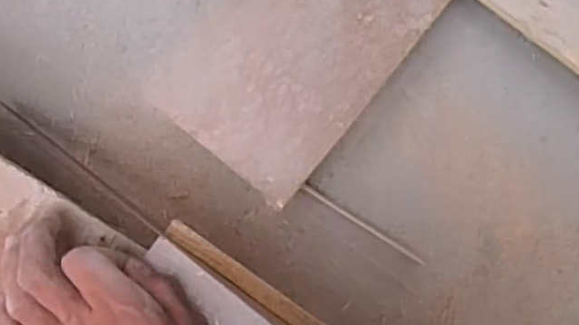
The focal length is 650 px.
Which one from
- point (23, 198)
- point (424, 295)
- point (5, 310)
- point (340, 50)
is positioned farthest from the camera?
point (424, 295)

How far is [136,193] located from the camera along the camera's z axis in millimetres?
553

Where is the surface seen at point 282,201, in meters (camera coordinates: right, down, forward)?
(-0.004, 0.029, 0.486)

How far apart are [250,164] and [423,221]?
172 mm

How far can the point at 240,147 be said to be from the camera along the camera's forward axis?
489 millimetres

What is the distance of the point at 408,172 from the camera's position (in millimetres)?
565

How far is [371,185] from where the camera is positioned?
1.849ft

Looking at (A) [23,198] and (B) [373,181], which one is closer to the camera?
(A) [23,198]

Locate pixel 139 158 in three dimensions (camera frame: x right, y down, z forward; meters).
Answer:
(-0.125, -0.003, 0.557)

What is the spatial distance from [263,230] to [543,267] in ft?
0.827

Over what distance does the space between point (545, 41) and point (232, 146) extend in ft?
0.844

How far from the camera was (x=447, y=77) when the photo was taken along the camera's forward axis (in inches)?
22.56

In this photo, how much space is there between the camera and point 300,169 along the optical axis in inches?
19.12

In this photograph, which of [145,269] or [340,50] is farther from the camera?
[340,50]

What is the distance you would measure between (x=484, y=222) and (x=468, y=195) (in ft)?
0.093

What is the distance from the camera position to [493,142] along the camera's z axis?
57.2 cm

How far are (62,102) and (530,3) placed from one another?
0.391 m

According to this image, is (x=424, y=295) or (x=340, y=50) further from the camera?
(x=424, y=295)

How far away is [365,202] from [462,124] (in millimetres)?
114

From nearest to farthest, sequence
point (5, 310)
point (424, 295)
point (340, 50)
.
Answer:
point (5, 310) < point (340, 50) < point (424, 295)

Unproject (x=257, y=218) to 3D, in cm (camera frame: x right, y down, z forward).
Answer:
(-2.6, 4.7, 55.6)

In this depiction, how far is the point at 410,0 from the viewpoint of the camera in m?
0.492

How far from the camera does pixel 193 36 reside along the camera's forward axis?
1.635 feet
